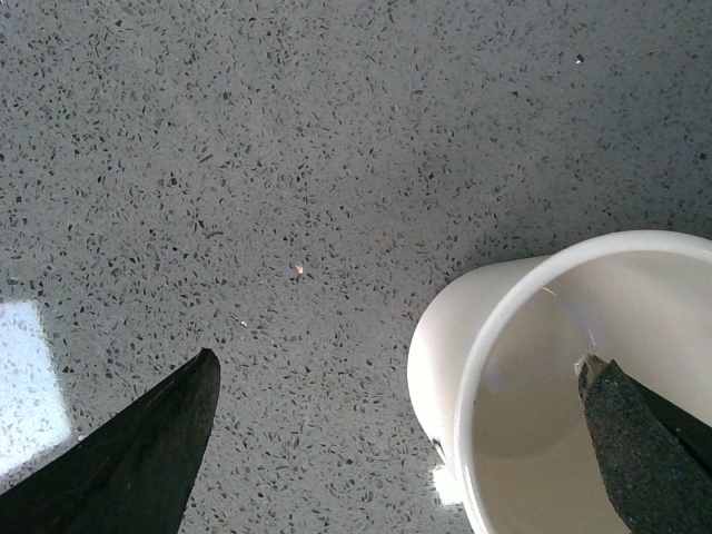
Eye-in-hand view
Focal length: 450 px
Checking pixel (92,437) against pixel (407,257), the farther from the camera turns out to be pixel (407,257).
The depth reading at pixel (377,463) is 17.8 centimeters.
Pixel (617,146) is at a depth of 19.0 centimeters.
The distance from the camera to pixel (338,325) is 17.9 centimeters.
